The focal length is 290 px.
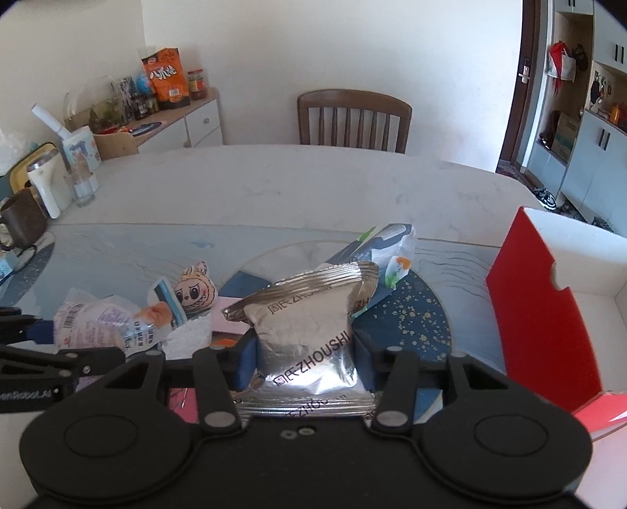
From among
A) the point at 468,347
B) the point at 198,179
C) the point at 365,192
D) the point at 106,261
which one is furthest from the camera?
the point at 198,179

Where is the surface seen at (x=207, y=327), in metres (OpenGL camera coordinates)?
(-0.086, -0.052, -0.239)

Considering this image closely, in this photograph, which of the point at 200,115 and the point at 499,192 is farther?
the point at 200,115

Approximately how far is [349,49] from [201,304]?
1.12m

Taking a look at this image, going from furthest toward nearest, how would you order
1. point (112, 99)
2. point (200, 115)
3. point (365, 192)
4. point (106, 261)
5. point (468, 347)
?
point (200, 115) → point (112, 99) → point (365, 192) → point (106, 261) → point (468, 347)

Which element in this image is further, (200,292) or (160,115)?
(160,115)

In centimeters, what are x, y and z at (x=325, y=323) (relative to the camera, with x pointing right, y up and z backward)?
(0.9, -2.6, -13.3)

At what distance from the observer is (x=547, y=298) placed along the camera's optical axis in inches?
7.13

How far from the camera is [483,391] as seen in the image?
61mm

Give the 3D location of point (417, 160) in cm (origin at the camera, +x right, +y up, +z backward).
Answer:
(23.1, 22.4, -55.2)

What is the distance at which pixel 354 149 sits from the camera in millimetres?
583

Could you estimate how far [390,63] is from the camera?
35.84 inches

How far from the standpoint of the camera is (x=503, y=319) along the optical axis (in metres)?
0.25

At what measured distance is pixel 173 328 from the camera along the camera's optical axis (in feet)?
0.85

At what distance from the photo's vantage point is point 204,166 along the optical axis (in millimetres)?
547

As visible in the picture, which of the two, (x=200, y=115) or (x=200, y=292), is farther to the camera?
(x=200, y=115)

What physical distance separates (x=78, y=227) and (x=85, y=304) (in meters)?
0.39

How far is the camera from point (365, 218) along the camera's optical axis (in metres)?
0.40

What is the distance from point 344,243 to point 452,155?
1092 millimetres

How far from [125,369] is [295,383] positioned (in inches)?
2.86

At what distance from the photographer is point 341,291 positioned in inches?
5.61

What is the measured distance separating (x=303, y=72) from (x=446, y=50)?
0.60 meters

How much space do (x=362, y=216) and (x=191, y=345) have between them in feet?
0.93
